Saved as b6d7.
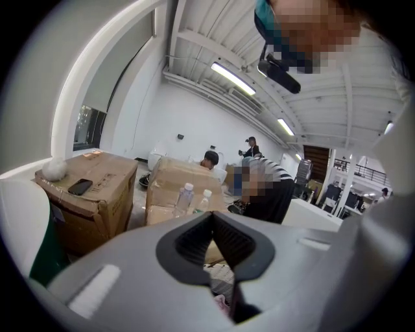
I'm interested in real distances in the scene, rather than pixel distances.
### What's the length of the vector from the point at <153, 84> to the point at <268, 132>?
4.02 meters

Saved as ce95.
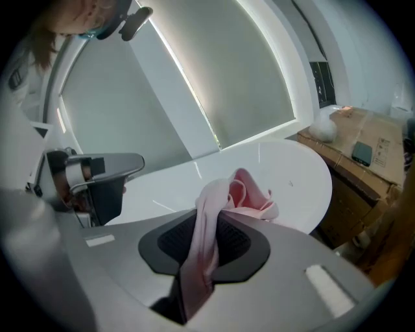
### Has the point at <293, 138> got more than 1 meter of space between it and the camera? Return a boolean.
false

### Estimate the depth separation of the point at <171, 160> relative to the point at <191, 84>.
0.28 meters

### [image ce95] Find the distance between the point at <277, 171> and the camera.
0.43 meters

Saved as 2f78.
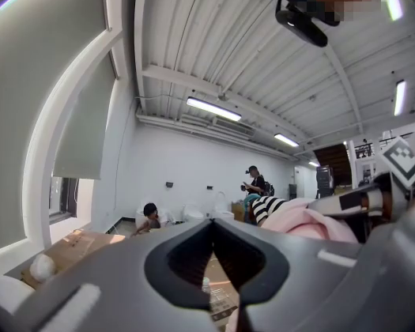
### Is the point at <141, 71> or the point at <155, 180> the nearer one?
the point at <141, 71>

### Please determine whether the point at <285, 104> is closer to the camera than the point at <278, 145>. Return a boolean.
true

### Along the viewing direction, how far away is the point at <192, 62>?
1.39 meters

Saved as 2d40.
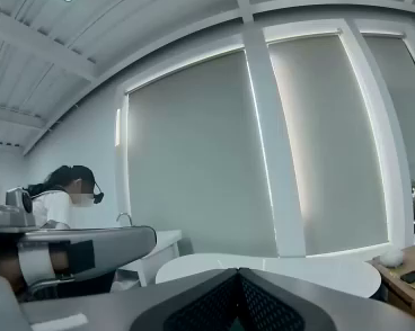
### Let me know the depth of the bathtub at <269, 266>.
1.01 meters

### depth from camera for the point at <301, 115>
1.25 meters

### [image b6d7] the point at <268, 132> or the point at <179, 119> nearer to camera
the point at <179, 119>

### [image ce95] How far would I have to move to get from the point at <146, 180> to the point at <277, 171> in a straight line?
0.88 meters

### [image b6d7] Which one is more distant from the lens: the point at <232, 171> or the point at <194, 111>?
the point at <232, 171>

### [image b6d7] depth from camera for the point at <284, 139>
3.83 meters

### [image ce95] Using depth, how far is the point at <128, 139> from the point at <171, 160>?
0.47 meters

